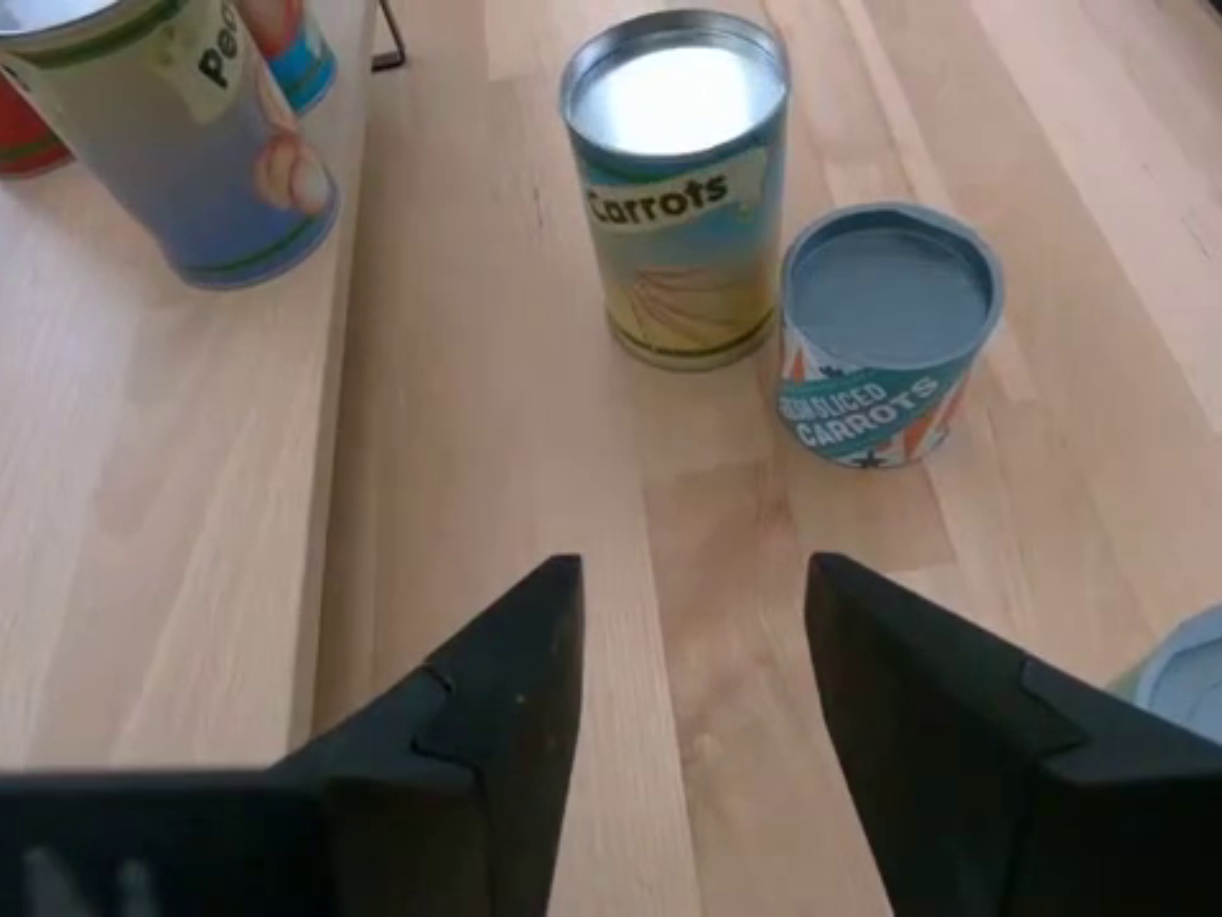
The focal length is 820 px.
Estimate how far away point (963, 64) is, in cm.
37.5
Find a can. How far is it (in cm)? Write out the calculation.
Pixel: (673, 92)
Opposite edges: (581, 189), (780, 189)
Size in the image = 780 − 581 = 199 px
Actual size ≈ 6.1 cm
Depth = focal length × actual size ÷ size in the image = 820 × 6.1 ÷ 199 = 25.1 cm
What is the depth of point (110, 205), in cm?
32.7
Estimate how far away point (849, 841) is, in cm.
22.3
